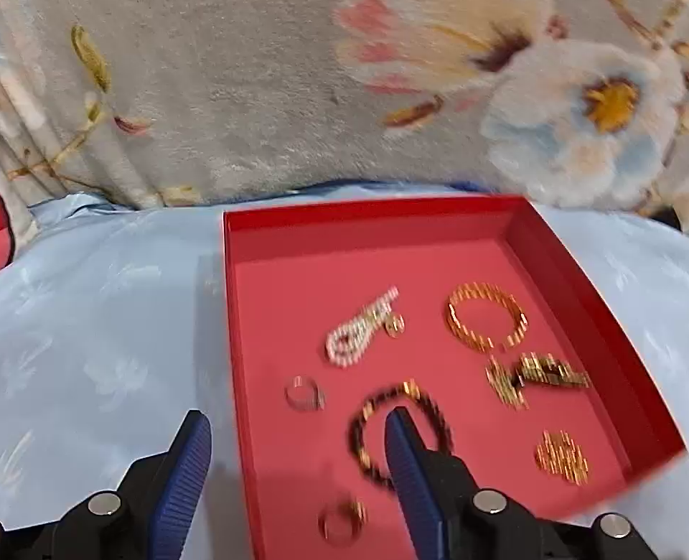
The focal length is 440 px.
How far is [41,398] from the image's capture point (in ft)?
0.769

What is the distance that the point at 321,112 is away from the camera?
37.3 centimetres

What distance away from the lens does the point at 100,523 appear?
6.1 centimetres

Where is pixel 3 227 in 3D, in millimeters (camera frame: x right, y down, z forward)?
(-310, -53, 316)

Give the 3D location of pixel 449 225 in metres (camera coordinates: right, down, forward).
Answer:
(0.085, -0.045, 0.350)

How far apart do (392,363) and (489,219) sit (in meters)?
0.159

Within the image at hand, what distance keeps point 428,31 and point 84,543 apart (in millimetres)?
372

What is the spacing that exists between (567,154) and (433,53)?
17.3 cm

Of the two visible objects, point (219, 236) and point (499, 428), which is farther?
point (219, 236)

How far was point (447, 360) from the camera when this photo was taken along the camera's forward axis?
0.919ft

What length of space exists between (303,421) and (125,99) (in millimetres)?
320

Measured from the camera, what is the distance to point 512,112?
1.200 ft

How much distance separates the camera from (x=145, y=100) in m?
0.347

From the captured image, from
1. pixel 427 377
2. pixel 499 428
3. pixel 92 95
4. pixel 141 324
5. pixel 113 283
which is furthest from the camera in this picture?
pixel 92 95

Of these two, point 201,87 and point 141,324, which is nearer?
point 141,324

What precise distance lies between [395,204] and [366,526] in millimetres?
221

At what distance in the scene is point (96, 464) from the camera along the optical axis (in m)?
0.207

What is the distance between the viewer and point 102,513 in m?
0.064

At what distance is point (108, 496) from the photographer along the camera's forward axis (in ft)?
0.225

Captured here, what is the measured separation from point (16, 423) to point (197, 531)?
145mm

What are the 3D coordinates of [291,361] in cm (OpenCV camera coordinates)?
(-3.2, 5.0, 26.9)

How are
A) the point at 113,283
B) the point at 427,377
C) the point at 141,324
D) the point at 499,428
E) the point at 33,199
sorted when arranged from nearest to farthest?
the point at 499,428 → the point at 427,377 → the point at 141,324 → the point at 113,283 → the point at 33,199

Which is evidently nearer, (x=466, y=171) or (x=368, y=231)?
(x=368, y=231)
